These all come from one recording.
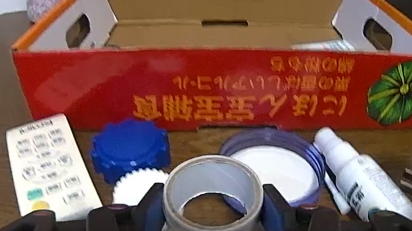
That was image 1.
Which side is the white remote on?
Left.

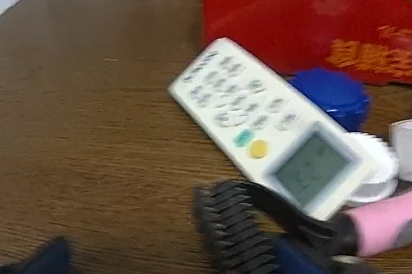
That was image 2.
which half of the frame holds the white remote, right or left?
Right.

